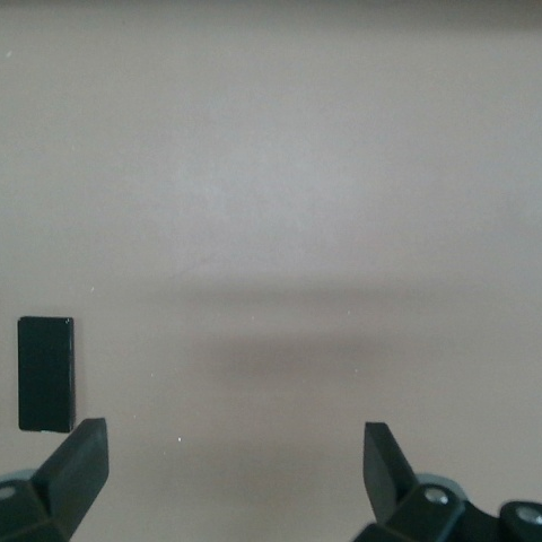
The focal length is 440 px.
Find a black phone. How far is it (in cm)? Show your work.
Location: (46, 398)
Edges: (46, 317), (46, 430)
Size in the image = 430 − 317 = 113 px
True size ≈ 15.5 cm
Distance from the camera = focal length × true size ÷ size in the image = 440 × 15.5 ÷ 113 = 60.4 cm
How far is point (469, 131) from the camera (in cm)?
55.3
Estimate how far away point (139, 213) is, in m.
0.567
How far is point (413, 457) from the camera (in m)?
0.593
